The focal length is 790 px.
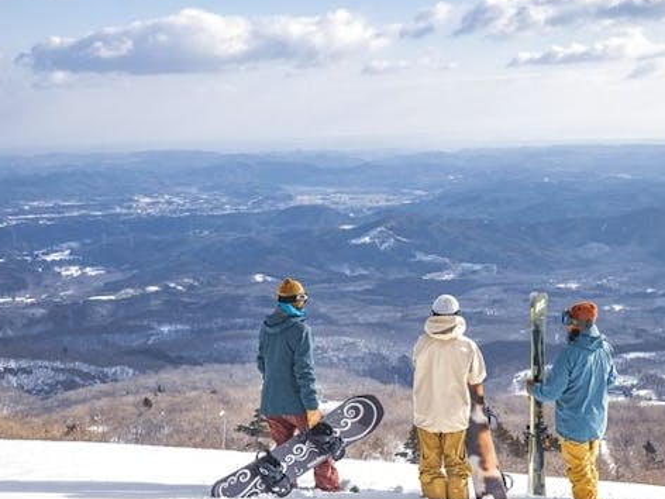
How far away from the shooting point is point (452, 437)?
875 centimetres

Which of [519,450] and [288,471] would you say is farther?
[519,450]

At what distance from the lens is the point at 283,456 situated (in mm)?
9293

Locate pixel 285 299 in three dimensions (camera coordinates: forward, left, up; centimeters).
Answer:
(917, 54, -58)

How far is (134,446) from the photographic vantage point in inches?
520

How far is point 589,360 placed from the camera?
29.9ft

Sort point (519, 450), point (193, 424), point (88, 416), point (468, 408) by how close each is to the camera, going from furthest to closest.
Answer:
point (88, 416)
point (193, 424)
point (519, 450)
point (468, 408)

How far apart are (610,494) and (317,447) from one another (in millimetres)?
4106

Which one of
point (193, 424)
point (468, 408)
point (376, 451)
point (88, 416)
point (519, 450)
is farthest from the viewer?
point (88, 416)

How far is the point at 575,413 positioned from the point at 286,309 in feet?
11.8

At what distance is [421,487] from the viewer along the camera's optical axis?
8873 millimetres

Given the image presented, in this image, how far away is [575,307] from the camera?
9.03 metres

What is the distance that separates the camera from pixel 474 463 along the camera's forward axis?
9206 millimetres

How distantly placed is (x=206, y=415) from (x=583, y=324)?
65.2m

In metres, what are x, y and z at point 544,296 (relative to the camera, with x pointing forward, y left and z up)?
(10.37, -2.79, -0.62)

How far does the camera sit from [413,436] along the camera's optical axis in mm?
24827

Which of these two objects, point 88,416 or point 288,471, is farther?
point 88,416

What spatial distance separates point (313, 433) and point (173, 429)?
57975mm

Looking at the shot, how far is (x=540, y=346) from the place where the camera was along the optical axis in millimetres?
10169

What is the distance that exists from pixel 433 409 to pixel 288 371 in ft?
5.84

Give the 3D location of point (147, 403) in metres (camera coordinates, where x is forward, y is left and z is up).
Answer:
(75.97, 17.61, -14.69)

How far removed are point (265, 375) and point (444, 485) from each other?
2.47 meters

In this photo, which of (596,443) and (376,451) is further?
(376,451)
